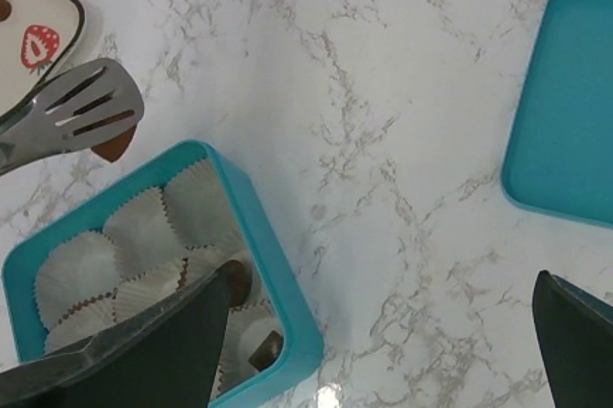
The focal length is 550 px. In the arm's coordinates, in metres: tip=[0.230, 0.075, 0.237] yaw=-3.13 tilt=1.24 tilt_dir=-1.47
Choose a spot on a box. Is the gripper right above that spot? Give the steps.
Box: pixel (295, 324)
Where the gripper would land: (472, 365)
Offset right in the image ≈ -0.104 m
Offset up in the image ≈ 0.025 m
Image right, in the arm's axes = (cos(yaw), sin(yaw)) = (cos(-3.13), sin(-3.13)) = (-1.000, -0.012)
Image up, in the arm's axes = (-sin(yaw), cos(yaw)) = (0.012, -1.000)
Move = offset right × image right + offset up × image up = -0.104 × (-1.000, -0.012) + 0.025 × (0.012, -1.000) = (0.104, -0.024) m
Goal = tip + move = (0.230, 0.075) + (0.104, -0.024) = (0.334, 0.051) m
Distance to move = √(0.104² + (-0.024)²) = 0.107 m
Lined up (within 0.02 m)? 0.107 ≥ 0.02, so no
